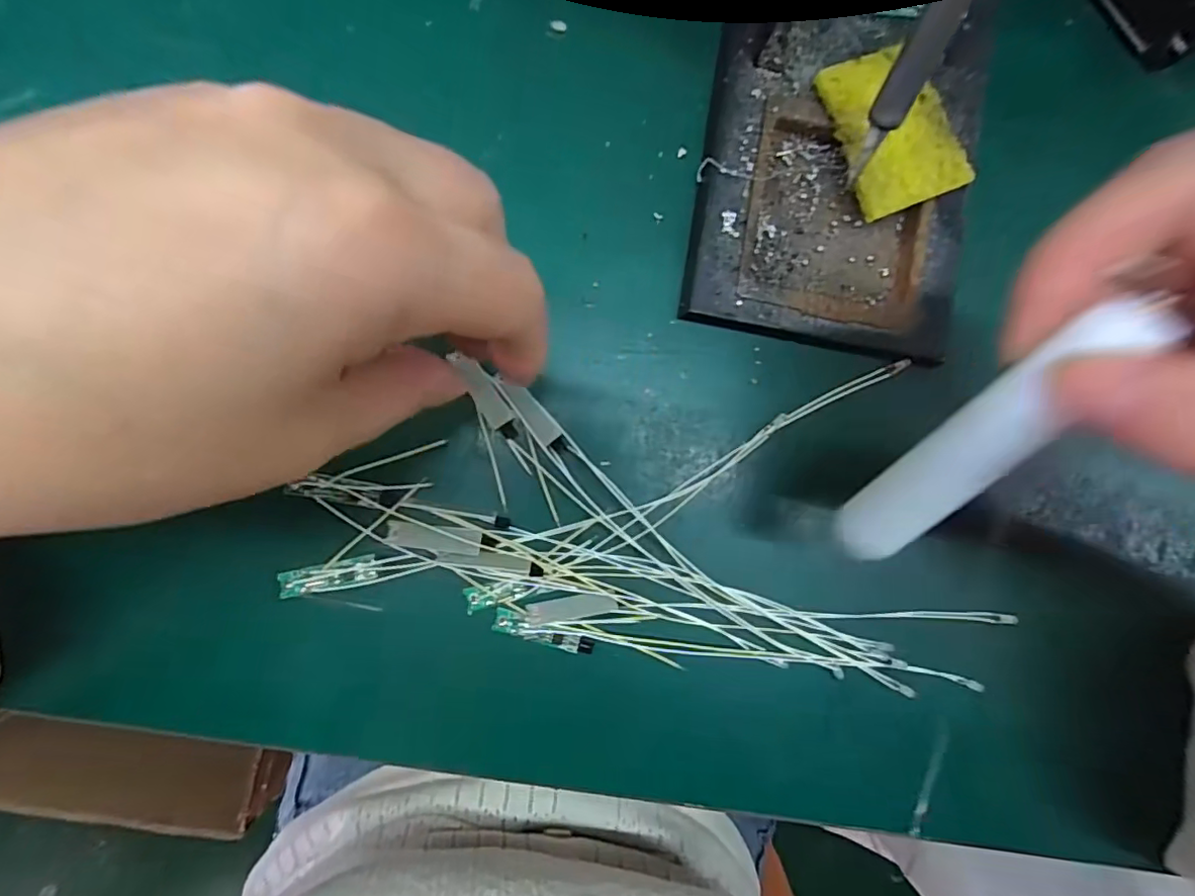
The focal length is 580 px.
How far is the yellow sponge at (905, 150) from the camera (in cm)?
20.8
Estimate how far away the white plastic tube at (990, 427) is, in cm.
14.9
